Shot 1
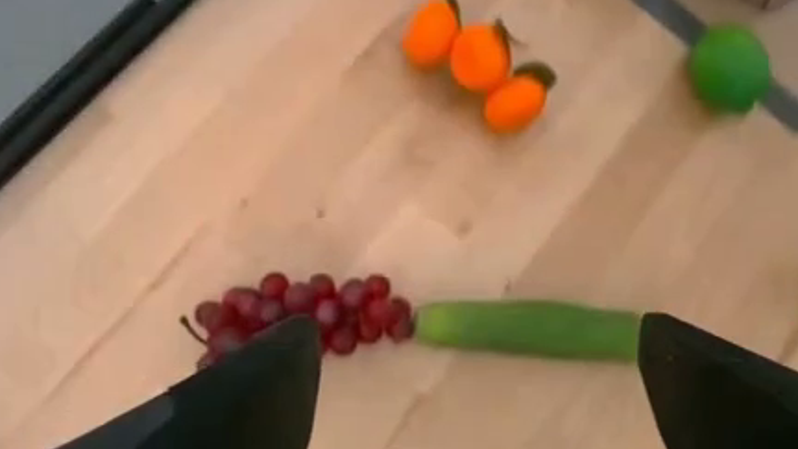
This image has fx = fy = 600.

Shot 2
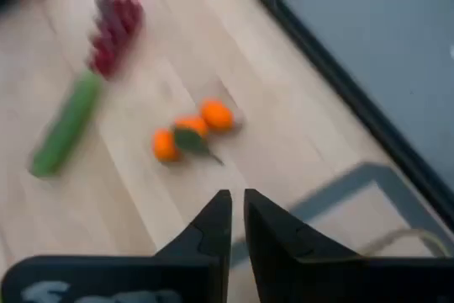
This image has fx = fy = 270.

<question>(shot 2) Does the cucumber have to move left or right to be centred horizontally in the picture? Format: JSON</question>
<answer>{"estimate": "right"}</answer>
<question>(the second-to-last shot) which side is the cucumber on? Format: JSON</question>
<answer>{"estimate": "right"}</answer>
